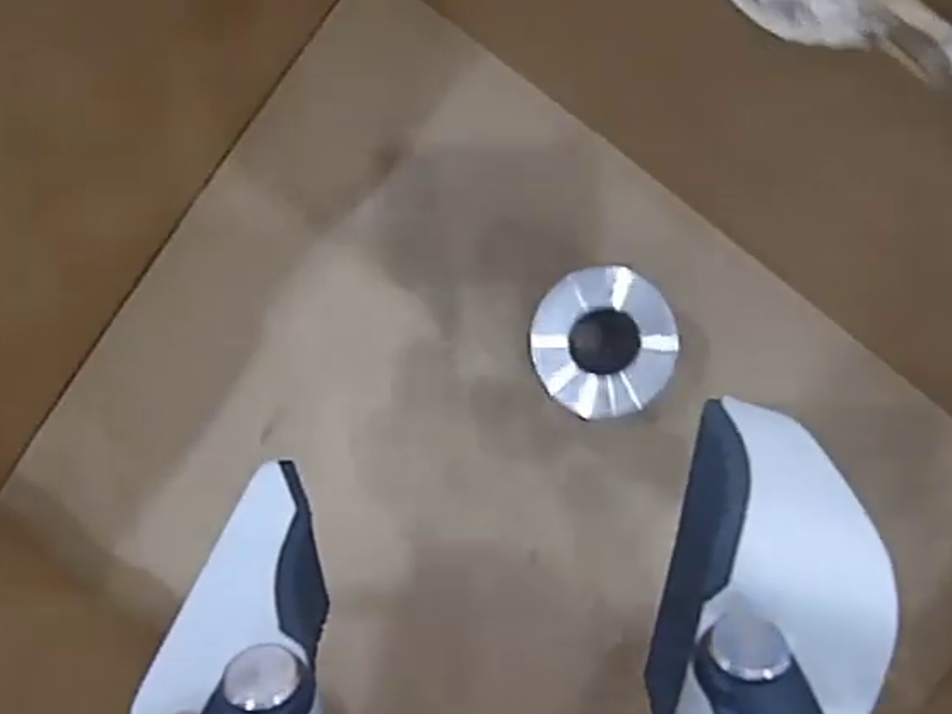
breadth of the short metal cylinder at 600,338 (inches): 1.6
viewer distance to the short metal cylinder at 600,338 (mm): 221
